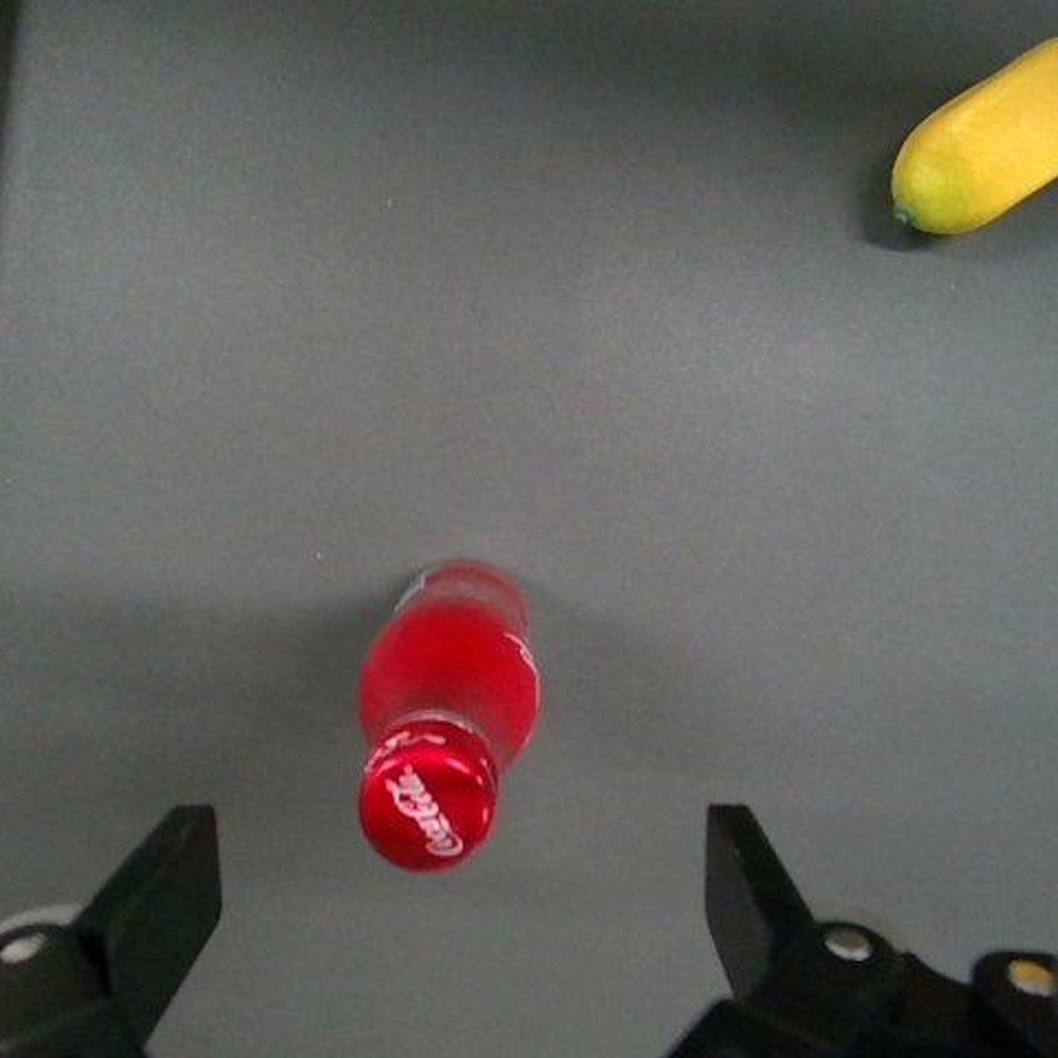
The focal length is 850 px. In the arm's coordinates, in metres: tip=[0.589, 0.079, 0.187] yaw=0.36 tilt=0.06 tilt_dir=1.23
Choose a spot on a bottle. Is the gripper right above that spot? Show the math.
Bottle: pixel (448, 682)
Spot straight below the gripper: (454, 802)
Gap right in the image ≈ -0.002 m
Gap up in the image ≈ 0.012 m
Image right, in the arm's axes = (cos(yaw), sin(yaw)) = (cos(0.36), sin(0.36)) = (0.936, 0.352)
Image up, in the arm's axes = (-sin(yaw), cos(yaw)) = (-0.352, 0.936)
Move = gap right × image right + gap up × image up = -0.002 × (0.936, 0.352) + 0.012 × (-0.352, 0.936) = (-0.006, 0.011) m
Target = tip + move = (0.589, 0.079) + (-0.006, 0.011) = (0.583, 0.090) m
Distance to move = √((-0.006)² + 0.011²) = 0.013 m
Lined up (within 0.02 m)? 0.013 < 0.02, so yes
